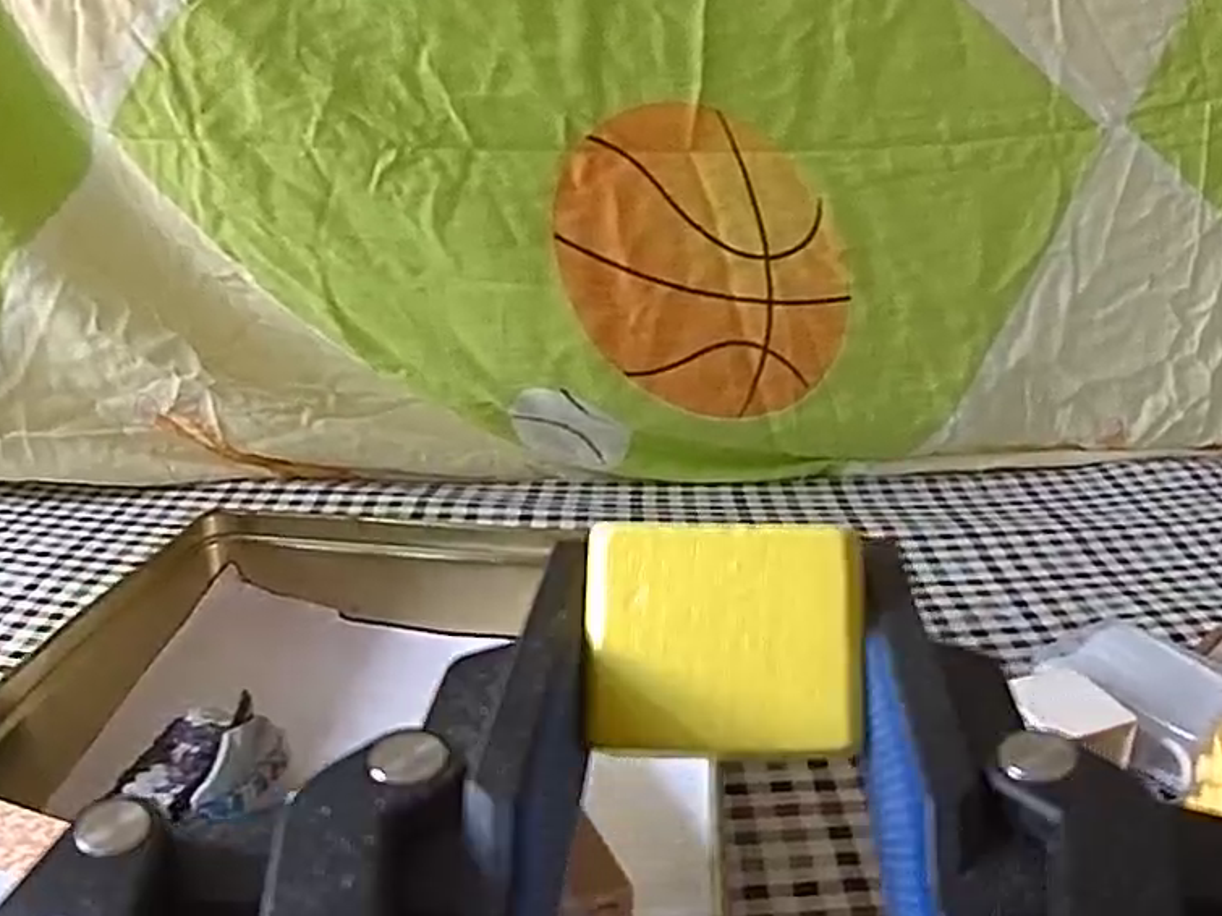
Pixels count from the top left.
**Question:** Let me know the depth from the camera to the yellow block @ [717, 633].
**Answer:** Estimated at 10.0 centimeters.

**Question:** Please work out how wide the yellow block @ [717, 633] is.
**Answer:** About 2.9 centimeters across.

